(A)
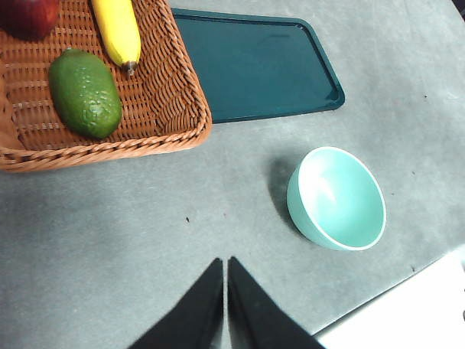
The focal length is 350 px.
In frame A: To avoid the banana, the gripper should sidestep right.
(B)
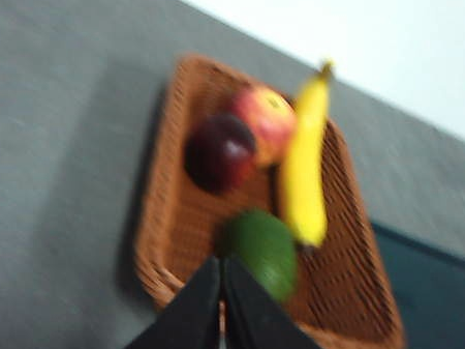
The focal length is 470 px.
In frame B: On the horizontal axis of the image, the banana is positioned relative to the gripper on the right.
